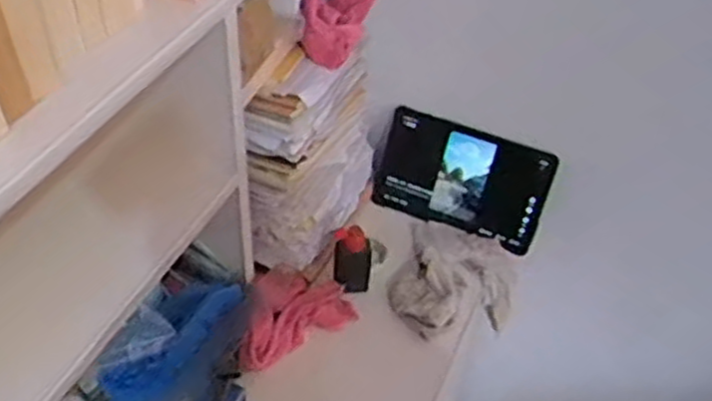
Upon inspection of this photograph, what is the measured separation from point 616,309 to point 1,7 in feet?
3.010

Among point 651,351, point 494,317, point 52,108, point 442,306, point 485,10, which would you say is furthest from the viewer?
point 651,351

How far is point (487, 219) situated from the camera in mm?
1084

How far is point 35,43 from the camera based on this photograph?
55.1cm

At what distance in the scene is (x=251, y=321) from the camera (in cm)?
92.8

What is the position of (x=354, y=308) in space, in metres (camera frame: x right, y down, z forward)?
(-0.002, 0.142, 0.986)

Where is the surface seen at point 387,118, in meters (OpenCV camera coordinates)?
(0.046, -0.119, 1.094)

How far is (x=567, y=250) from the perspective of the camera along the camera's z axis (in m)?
1.061

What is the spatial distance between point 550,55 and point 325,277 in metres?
0.441

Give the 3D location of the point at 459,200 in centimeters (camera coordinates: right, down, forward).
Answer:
(14.9, 0.1, 108.8)

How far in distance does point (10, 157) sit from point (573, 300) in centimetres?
84.0

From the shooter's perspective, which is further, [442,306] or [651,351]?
[651,351]

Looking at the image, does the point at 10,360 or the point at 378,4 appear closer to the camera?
the point at 10,360

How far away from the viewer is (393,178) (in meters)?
1.119

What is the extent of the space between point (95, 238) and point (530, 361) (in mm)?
788

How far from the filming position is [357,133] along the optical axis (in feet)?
3.526

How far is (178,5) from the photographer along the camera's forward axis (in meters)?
0.668

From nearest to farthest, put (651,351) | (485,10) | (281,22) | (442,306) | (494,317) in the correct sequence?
(485,10)
(281,22)
(442,306)
(494,317)
(651,351)

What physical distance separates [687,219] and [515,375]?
1.509 feet

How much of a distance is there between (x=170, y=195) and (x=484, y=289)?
463 millimetres

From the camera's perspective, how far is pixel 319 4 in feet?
2.937

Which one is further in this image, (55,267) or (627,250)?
(627,250)

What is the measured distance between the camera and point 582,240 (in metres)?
1.045
